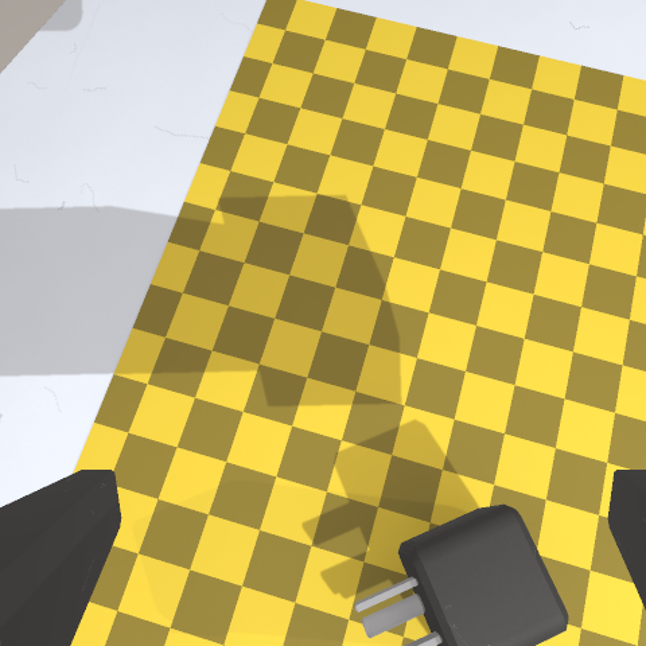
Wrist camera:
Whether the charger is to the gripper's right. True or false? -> true
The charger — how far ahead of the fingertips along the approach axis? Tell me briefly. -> Still 1.8 cm.
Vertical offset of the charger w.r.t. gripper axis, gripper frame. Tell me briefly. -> Approximately 3.4 cm down.
